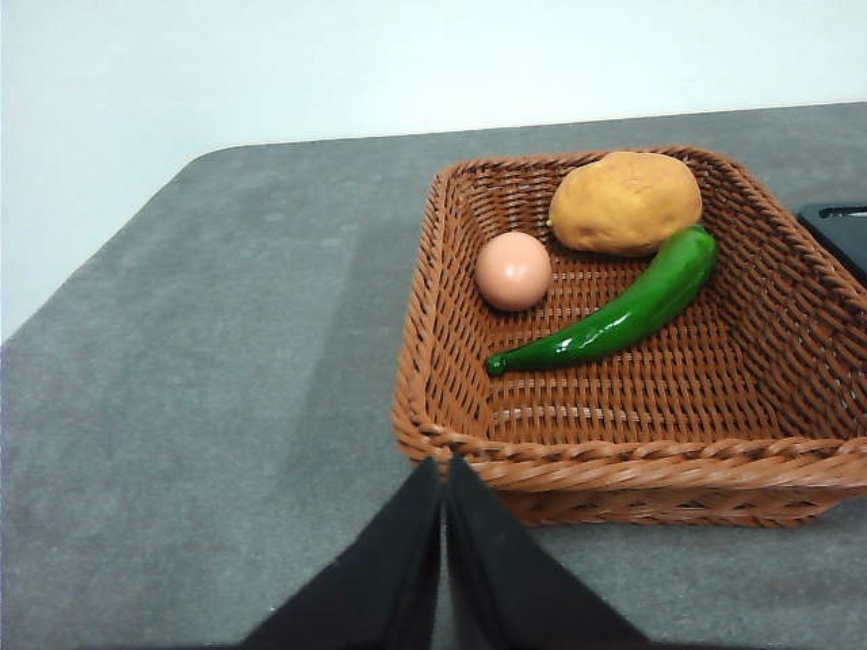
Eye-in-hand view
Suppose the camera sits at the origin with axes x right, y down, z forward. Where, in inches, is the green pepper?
3.3, -0.1, 12.2
